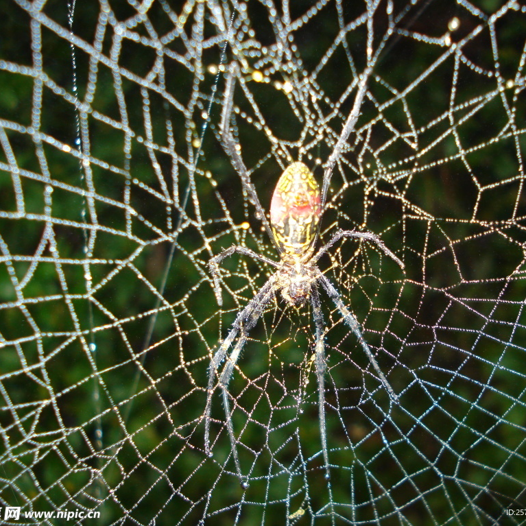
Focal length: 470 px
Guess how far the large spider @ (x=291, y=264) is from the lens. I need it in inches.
I'd say 3.2 in.

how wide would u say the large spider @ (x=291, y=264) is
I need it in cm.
Best guess: 3.2 cm.

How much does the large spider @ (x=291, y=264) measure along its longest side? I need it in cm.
7.0 cm end to end.

